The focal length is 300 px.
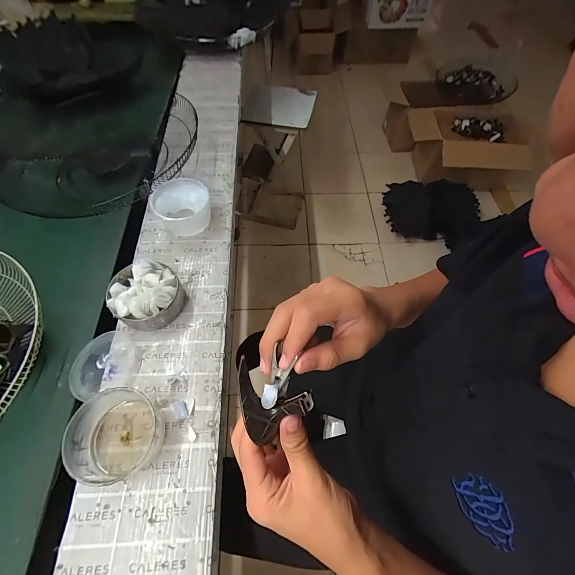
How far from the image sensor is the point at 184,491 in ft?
1.401

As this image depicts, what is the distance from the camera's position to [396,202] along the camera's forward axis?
1809mm

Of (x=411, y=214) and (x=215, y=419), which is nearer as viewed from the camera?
(x=215, y=419)

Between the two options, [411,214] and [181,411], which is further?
[411,214]

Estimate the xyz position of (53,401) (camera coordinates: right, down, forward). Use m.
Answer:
(-0.389, 0.189, 0.505)

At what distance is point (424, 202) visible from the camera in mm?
1824

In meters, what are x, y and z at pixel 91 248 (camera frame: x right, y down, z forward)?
(-0.443, -0.088, 0.686)

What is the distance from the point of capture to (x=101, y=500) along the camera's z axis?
16.58 inches

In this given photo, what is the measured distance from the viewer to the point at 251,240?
174.7 cm

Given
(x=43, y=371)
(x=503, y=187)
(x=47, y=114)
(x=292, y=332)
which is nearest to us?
(x=292, y=332)

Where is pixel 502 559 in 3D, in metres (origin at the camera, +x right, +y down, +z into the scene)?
(0.138, 0.175, 0.195)

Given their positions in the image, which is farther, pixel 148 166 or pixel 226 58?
pixel 226 58

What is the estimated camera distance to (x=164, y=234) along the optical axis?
2.180ft

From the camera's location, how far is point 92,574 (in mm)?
385

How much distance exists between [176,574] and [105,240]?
24.33 inches

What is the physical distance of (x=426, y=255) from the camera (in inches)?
68.08

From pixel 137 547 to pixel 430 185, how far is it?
206.4cm

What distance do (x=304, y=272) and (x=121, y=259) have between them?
3.535ft

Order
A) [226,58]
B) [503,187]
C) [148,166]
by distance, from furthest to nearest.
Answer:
[503,187] > [226,58] > [148,166]

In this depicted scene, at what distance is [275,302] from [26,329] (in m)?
1.140

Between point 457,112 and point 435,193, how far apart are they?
63.7 centimetres

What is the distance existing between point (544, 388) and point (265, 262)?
1.509 m

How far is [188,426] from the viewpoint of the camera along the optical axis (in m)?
0.468
